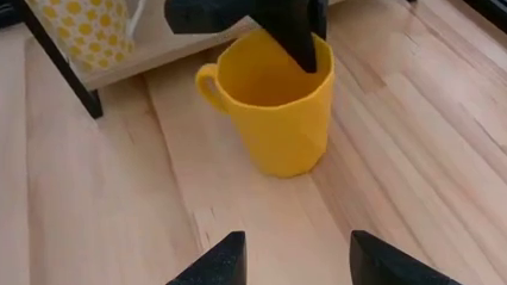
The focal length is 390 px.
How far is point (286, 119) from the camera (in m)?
0.27
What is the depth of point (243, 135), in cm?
30.8
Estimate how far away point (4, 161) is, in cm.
39.5
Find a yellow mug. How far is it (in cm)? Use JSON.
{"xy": [281, 134], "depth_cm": 28.9}
